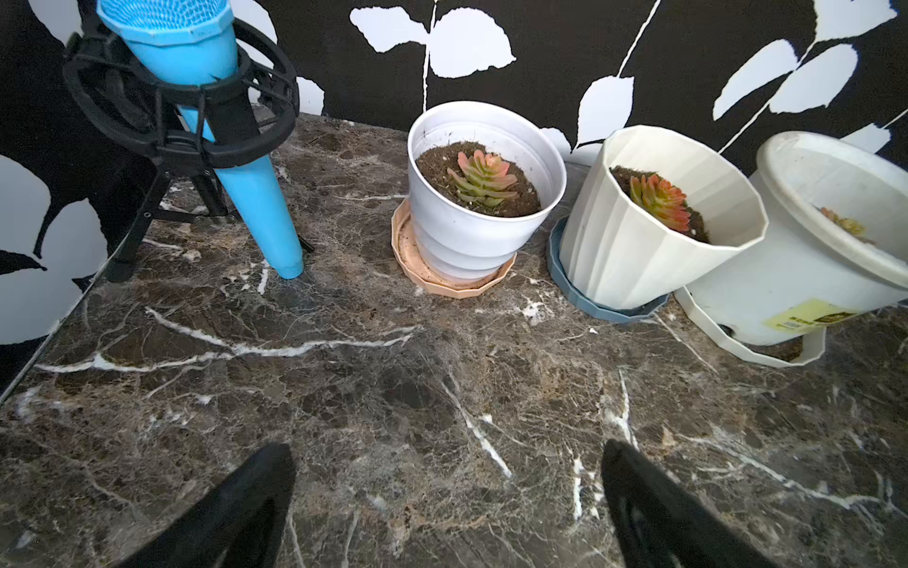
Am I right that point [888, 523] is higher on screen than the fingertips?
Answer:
No.
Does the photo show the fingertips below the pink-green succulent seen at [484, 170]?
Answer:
Yes.
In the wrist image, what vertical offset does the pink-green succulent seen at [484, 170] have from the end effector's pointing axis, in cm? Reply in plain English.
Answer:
4.0 cm up.
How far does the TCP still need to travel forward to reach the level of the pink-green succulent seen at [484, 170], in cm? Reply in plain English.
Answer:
About 21.6 cm.
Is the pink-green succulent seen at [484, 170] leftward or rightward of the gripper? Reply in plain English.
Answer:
That's right.
